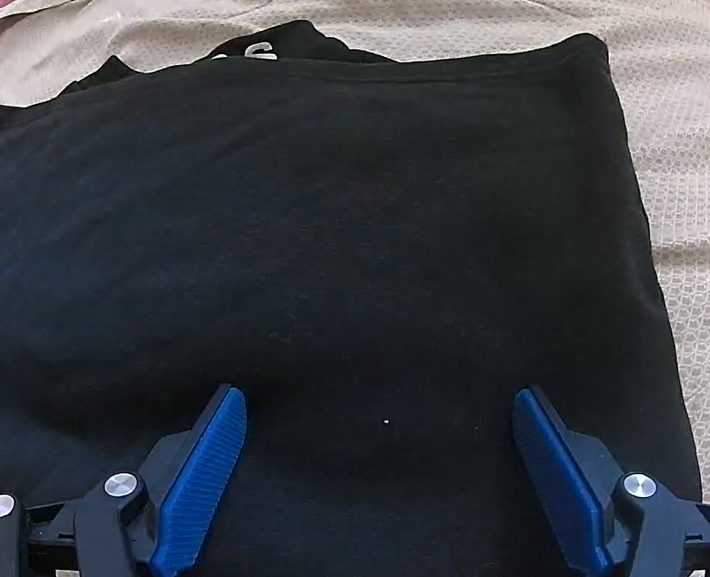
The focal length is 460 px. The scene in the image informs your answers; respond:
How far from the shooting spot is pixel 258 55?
208mm

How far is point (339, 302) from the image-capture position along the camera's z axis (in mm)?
122

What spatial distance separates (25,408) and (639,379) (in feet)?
0.607

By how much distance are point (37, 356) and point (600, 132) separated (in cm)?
20.8

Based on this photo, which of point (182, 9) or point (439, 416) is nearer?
point (439, 416)

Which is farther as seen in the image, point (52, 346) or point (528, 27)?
point (528, 27)

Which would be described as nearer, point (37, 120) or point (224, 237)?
point (224, 237)

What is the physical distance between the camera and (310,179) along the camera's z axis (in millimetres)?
146

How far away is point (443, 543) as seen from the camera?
9.2 cm

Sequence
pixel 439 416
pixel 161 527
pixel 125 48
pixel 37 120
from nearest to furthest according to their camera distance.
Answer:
pixel 161 527
pixel 439 416
pixel 37 120
pixel 125 48

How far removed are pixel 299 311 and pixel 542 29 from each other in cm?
22.1

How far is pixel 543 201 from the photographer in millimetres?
131

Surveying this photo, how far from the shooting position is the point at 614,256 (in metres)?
0.115

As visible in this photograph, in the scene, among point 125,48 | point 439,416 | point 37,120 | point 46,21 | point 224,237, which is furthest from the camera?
point 46,21

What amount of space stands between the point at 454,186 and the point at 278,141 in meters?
0.065

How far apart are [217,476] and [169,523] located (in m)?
0.025

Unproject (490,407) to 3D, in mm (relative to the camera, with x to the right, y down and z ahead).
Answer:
(33, 30, 106)

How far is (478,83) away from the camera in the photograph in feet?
0.546

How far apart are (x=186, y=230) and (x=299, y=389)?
0.220ft

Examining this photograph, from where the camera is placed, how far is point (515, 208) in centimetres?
13.1

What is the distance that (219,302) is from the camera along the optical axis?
0.125 meters

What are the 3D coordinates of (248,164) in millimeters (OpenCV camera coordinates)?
(-38, -43, 153)

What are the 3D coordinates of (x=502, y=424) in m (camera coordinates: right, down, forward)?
(0.036, 0.034, 0.104)
